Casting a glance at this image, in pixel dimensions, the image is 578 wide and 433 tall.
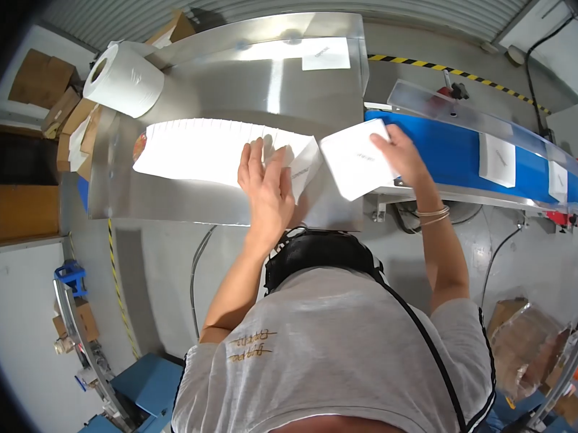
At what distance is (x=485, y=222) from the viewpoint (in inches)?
42.79

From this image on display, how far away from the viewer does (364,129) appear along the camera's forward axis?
0.353 meters

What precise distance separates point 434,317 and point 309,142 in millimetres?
334

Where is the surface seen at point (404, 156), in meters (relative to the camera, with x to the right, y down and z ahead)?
(0.196, -0.106, 0.337)

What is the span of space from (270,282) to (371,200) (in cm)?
98.3

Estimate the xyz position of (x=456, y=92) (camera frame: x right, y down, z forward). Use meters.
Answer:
(0.349, -0.275, 0.319)

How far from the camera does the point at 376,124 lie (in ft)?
1.122

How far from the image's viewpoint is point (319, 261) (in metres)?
0.442

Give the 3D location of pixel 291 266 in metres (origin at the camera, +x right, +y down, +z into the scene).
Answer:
(0.003, 0.101, 0.444)

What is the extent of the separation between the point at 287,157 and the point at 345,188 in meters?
0.133

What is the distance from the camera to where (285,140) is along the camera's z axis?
350mm

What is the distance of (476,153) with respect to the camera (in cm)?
38.5

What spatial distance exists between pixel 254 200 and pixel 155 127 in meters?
0.320

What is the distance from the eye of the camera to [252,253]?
1.067 ft

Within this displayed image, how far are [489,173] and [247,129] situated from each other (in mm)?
549

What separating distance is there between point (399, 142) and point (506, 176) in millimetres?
360

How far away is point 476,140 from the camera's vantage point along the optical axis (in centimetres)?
38.1

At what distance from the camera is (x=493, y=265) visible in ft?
3.594
